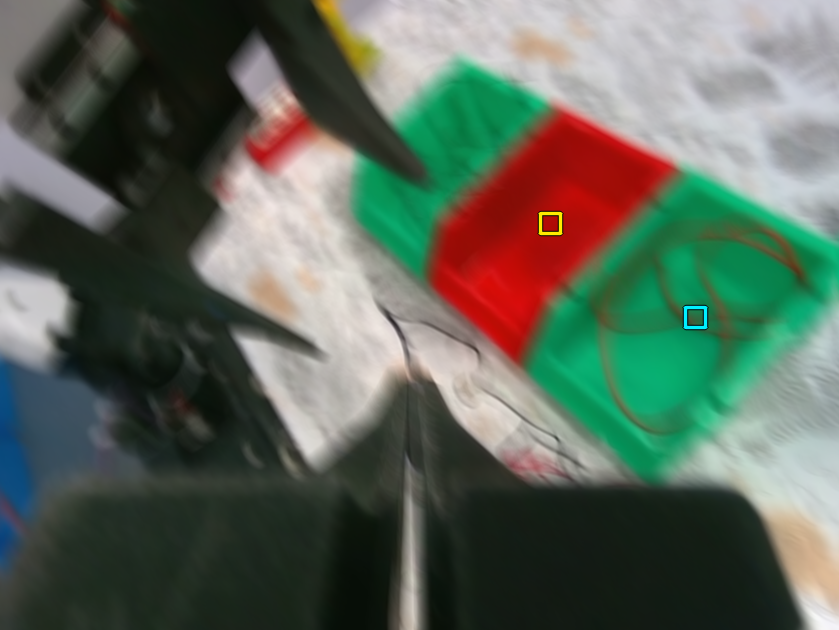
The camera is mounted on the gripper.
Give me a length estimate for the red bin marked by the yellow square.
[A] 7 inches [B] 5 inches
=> A
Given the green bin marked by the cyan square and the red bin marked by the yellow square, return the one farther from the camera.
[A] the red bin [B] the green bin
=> A
